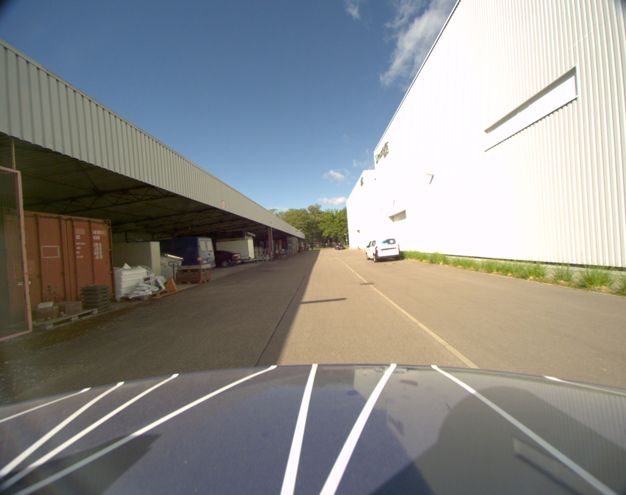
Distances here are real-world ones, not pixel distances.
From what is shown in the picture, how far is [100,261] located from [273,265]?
13.6 m

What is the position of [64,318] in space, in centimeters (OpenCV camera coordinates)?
(-570, 164, 538)

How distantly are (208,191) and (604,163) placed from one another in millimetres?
15135

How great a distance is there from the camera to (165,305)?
23.6 ft

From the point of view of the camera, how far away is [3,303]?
4862 mm

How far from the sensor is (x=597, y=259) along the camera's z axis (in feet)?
23.4

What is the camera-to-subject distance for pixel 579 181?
24.4 feet

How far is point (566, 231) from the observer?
7978 mm

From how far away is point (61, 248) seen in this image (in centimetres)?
599

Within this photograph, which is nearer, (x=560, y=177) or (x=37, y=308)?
(x=37, y=308)

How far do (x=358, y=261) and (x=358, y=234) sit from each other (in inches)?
1452

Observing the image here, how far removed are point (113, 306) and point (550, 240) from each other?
601 inches

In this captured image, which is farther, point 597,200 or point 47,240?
point 597,200

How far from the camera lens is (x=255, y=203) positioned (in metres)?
20.6

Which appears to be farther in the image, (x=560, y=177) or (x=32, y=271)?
(x=560, y=177)

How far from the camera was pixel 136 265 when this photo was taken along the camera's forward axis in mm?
9577

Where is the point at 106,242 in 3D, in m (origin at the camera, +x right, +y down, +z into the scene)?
(-6.39, -0.16, 7.24)

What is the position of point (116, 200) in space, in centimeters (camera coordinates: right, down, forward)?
(-1177, -281, 1407)

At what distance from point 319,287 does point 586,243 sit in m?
8.93

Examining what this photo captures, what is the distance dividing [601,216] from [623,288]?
3.83 meters

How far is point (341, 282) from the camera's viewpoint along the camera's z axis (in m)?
10.5

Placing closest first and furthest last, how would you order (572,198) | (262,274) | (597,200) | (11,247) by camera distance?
(11,247), (597,200), (572,198), (262,274)

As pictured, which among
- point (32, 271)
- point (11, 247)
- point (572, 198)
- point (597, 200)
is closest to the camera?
point (11, 247)
